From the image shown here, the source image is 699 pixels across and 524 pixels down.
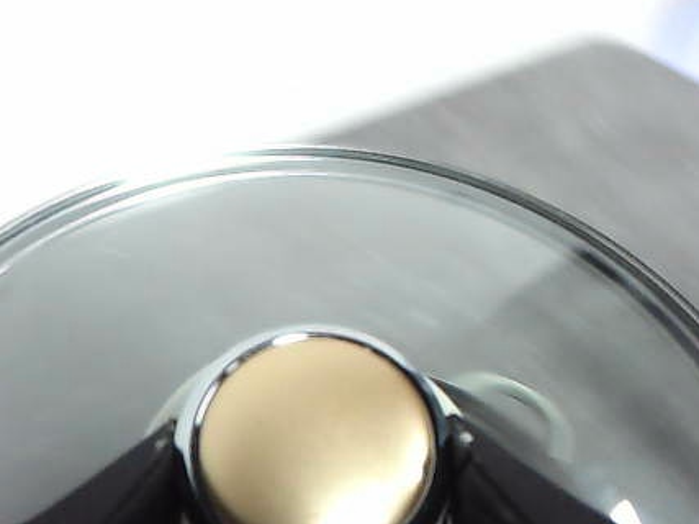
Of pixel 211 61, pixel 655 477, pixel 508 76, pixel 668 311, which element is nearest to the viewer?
pixel 668 311

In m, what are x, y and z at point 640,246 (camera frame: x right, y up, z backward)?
(0.283, 0.015, -0.744)

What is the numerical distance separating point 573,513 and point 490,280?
602 mm

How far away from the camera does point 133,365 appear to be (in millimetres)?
582

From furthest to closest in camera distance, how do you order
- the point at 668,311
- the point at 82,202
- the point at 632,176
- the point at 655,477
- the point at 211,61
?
the point at 632,176, the point at 211,61, the point at 655,477, the point at 82,202, the point at 668,311

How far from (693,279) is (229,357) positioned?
0.68 m

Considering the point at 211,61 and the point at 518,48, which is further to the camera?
the point at 518,48

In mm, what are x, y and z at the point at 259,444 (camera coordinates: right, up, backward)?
(-13, -27, -107)

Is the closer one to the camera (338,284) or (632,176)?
(338,284)

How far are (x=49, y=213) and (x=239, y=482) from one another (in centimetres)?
17.1

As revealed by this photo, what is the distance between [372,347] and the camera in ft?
0.39

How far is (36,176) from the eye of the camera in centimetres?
66.5

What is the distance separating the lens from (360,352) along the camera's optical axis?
0.387 feet

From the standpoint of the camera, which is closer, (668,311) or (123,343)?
(668,311)

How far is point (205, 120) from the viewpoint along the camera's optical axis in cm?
75.0

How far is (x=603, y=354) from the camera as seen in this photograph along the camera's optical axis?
0.63 meters

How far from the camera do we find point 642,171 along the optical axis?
83.8 centimetres

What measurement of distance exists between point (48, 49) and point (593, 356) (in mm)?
511

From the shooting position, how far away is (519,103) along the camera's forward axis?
92.5 cm

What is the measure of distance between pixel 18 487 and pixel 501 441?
1.075ft

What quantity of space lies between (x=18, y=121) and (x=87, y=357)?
0.21 meters

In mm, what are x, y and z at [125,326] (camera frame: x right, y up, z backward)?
(-188, -54, -612)

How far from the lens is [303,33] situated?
0.76m
